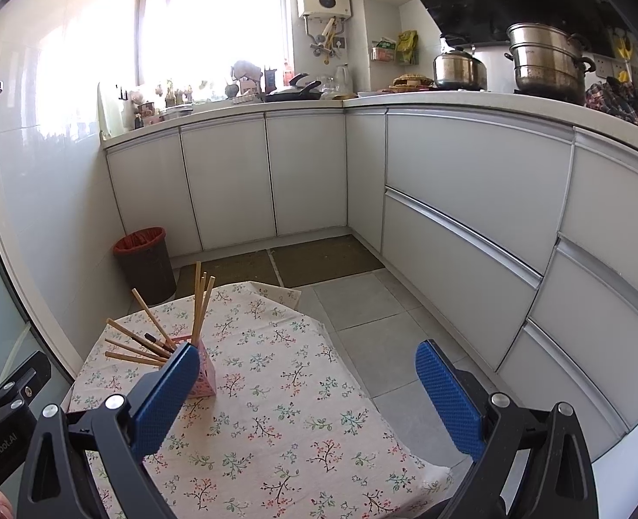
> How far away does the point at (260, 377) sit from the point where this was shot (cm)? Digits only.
46.5
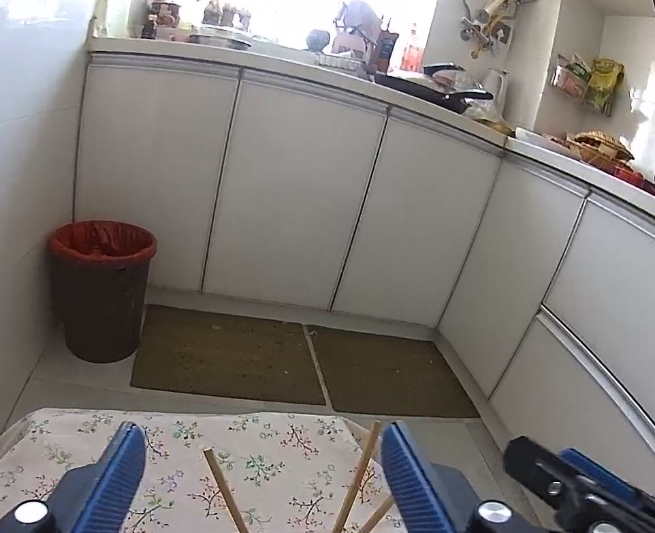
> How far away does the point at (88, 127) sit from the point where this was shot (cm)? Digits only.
92.9
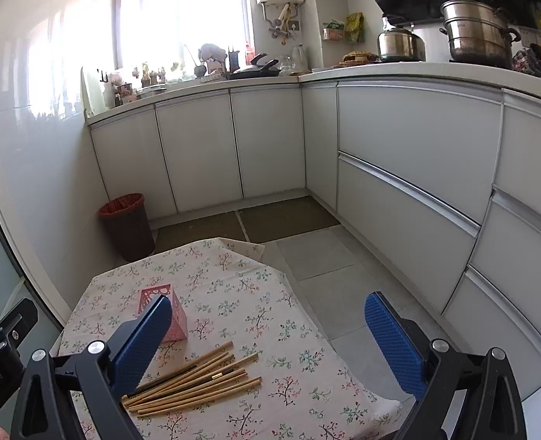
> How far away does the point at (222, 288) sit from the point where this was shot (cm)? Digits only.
55.9
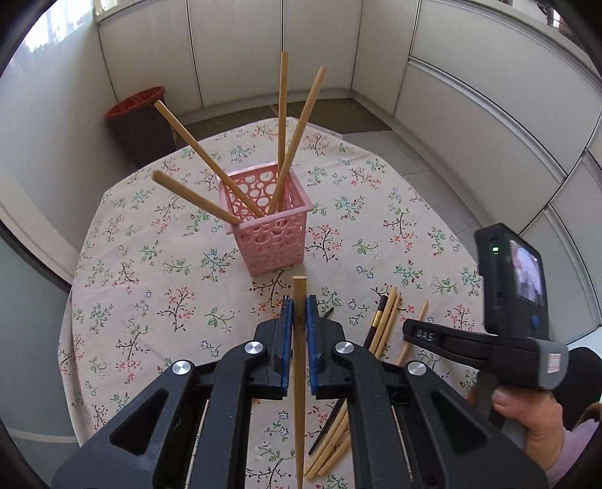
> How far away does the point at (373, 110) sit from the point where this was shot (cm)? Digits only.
103.0
